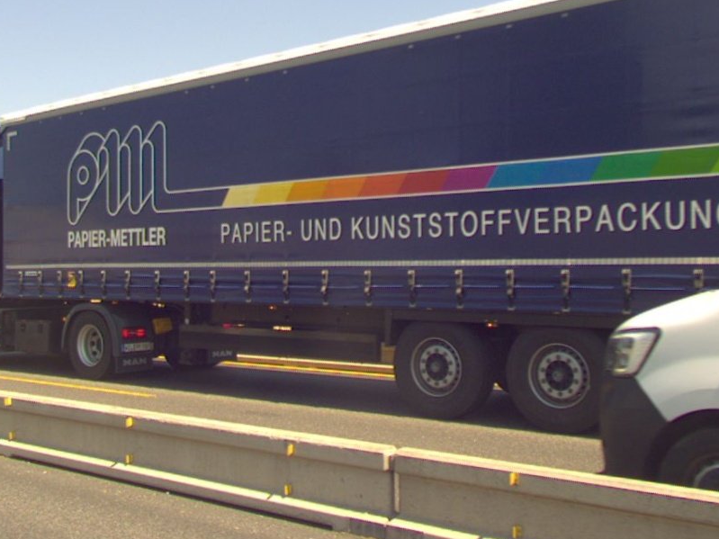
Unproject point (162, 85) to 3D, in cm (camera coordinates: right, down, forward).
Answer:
(-262, -237, 1166)

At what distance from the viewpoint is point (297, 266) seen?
33.7ft

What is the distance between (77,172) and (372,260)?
5303 mm

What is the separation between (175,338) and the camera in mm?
11828

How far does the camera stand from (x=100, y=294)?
12361 mm

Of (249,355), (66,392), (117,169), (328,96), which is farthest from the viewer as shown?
(249,355)

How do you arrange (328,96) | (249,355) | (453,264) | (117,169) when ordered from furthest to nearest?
(249,355) → (117,169) → (328,96) → (453,264)

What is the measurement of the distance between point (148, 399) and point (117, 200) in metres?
2.94

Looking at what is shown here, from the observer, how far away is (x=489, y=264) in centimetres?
886

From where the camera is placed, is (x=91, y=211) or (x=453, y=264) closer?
(x=453, y=264)

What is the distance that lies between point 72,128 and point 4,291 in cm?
296

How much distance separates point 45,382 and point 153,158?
3.59 m

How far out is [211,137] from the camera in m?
11.1

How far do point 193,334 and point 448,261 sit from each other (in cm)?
440

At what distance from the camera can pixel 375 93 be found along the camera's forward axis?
9608mm

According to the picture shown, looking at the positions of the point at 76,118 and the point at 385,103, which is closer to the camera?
the point at 385,103

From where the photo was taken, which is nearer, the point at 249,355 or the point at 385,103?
the point at 385,103

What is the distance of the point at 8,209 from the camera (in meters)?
13.8

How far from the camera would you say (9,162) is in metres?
13.9

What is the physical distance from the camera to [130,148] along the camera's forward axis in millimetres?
11970

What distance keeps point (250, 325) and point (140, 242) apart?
1939 millimetres

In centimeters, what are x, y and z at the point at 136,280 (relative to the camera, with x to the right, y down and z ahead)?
(-304, 15, 1193)

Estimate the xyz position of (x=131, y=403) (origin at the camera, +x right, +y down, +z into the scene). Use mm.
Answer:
(-2737, 1554, 10523)
